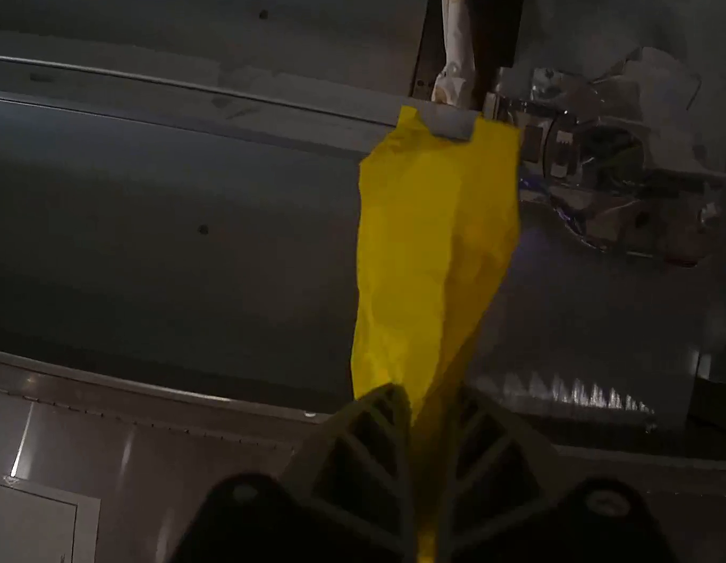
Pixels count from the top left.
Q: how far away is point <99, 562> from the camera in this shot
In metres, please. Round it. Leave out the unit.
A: 0.19
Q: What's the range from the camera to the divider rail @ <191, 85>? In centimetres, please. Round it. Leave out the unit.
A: 20
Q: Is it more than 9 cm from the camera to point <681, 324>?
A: Yes.
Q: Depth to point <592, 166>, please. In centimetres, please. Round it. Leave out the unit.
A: 17
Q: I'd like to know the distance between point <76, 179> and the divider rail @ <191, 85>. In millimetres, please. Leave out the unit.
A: 123
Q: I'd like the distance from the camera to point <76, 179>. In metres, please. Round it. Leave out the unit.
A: 0.28
